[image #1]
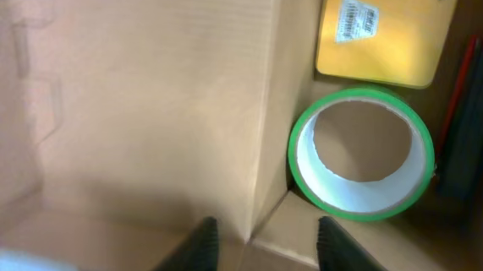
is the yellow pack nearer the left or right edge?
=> Right
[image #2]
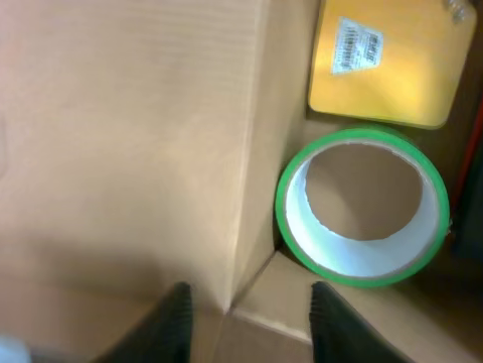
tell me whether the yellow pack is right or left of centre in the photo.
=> Right
